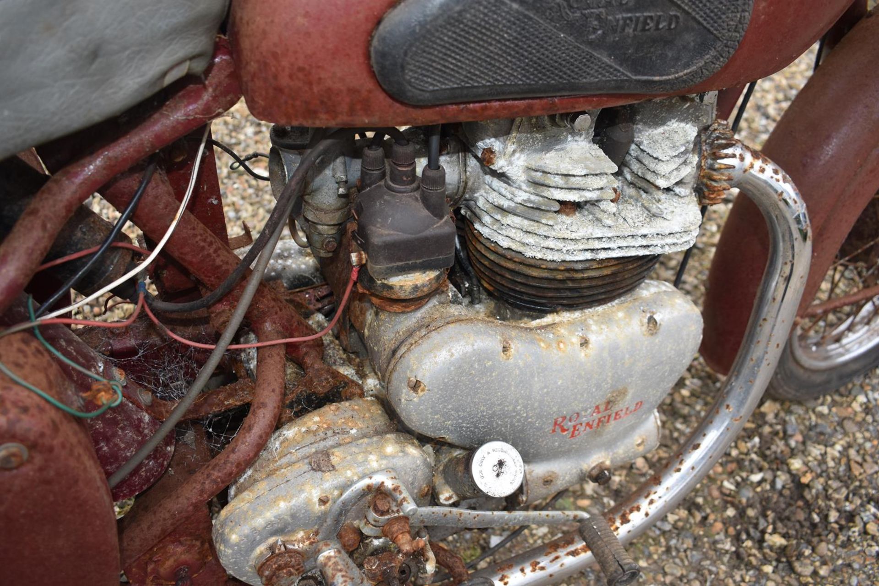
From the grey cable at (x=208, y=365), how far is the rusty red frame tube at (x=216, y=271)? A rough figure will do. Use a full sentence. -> The actual distance between the grey cable at (x=208, y=365) and the rusty red frame tube at (x=216, y=271) is close to 9 cm.
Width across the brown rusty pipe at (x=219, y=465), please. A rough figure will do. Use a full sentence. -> A gripper closing on the brown rusty pipe at (x=219, y=465) needs an opening of about 3 cm.
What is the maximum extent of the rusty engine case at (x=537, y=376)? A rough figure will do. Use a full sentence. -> Measured along its longest side, the rusty engine case at (x=537, y=376) is about 32 cm.
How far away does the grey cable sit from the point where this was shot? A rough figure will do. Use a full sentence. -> Seen from the camera, the grey cable lies at a depth of 115 cm.
